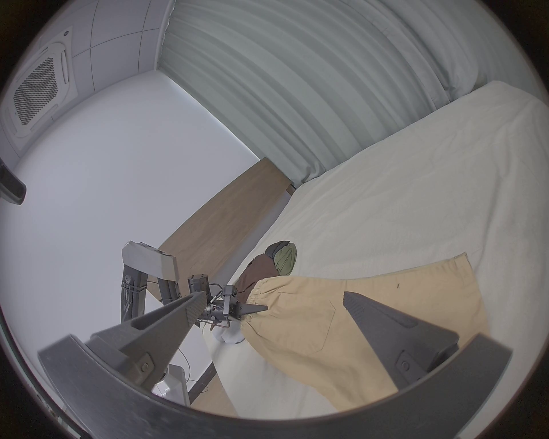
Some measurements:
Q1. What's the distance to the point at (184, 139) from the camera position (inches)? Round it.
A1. 45

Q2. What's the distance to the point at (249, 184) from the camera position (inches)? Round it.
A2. 50

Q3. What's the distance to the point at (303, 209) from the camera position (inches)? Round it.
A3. 37

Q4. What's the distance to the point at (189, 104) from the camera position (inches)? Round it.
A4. 48

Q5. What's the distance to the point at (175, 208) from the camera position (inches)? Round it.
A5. 38

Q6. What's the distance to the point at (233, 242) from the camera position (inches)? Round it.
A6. 42

